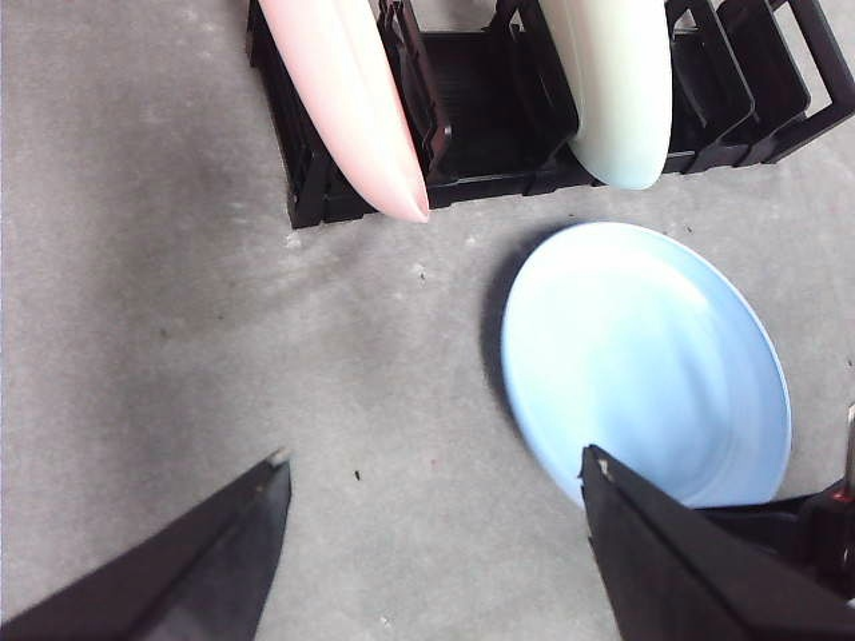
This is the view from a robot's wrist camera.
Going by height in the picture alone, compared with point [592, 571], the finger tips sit higher.
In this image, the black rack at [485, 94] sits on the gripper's right.
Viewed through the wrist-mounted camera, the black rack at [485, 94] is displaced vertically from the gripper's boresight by 71 millimeters up.
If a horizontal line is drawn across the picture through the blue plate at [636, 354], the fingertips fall below it.
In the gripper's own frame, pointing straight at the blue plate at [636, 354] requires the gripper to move down.
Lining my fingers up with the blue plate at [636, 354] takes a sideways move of 132 millimeters right.
